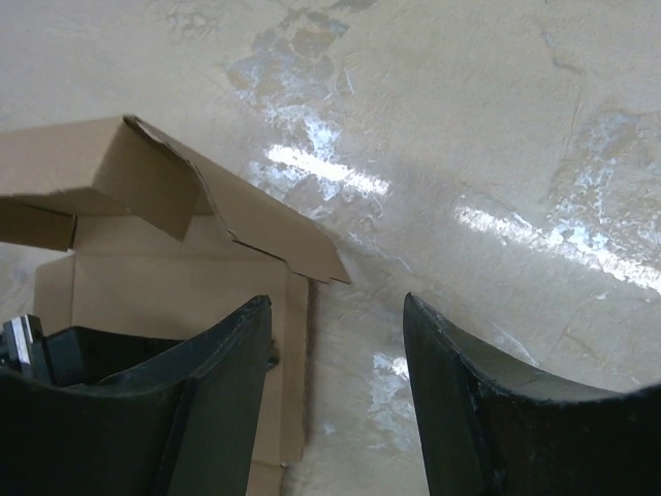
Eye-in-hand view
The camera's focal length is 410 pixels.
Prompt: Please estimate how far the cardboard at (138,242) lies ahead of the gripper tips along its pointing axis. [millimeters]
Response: Approximately 117 millimeters.

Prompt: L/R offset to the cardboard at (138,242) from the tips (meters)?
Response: Roughly 0.15 meters left.

